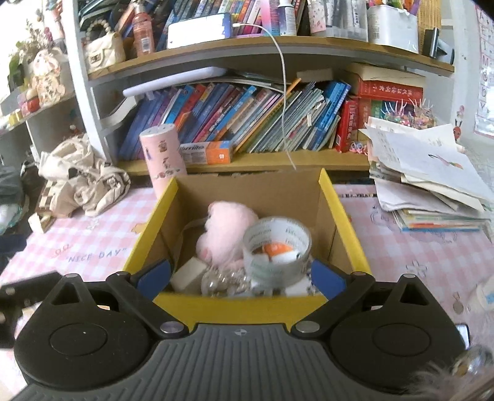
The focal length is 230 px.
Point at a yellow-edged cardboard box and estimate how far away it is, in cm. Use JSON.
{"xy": [335, 200], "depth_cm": 27.6}
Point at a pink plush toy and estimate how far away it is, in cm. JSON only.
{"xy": [227, 230], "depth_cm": 32.1}
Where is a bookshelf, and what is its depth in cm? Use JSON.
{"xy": [247, 157], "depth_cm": 57.3}
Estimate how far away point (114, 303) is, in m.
0.077
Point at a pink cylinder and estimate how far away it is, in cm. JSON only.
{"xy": [162, 154], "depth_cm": 44.8}
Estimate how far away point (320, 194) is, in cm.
35.5
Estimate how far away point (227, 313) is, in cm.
19.0
